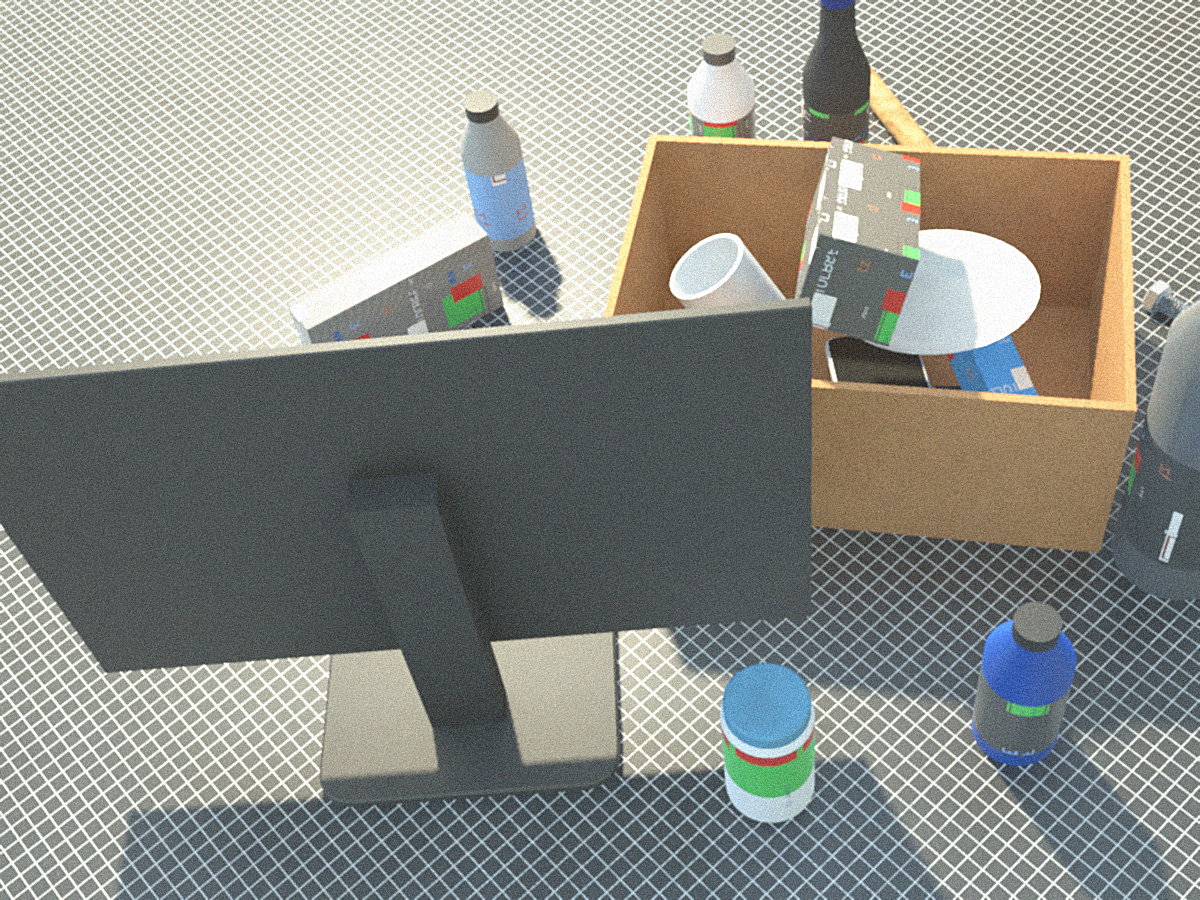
Identify whichever of the jar at <768, 742> and the bottle at <496, 174> lies farther from the camera. Return JSON.
Answer:
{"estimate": "bottle"}
which one is more distant the spot at <926, 137> or the plate at <963, 294>
Return JSON.
Answer:
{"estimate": "spot at <926, 137>"}
Please determine how far apart the plate at <963, 294> and the bottle at <496, 174> are. Report lengths in centimeters. Return JSON.
Answer:
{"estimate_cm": 44}
Distance, the jar at <768, 742> to the spot at <279, 891> (centimeters)? Return JSON.
Answer:
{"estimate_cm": 37}
Length of the straight line joining the spot at <860, 75> and the spot at <991, 4> (centimeters)? Return JSON.
Answer:
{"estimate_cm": 36}
